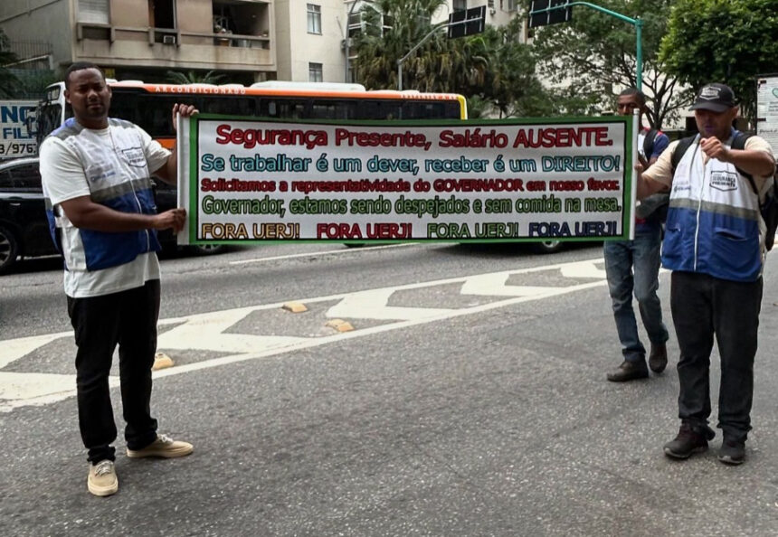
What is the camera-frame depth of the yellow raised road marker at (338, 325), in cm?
723.0
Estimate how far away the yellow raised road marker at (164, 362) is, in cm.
607.8
